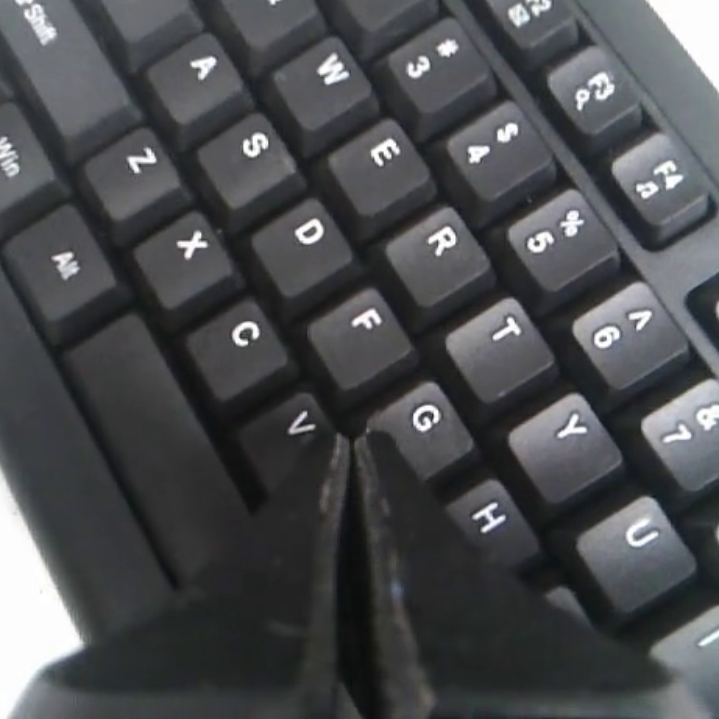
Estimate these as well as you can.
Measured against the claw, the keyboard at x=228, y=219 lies left.
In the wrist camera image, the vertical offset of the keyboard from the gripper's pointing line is 4.1 cm up.
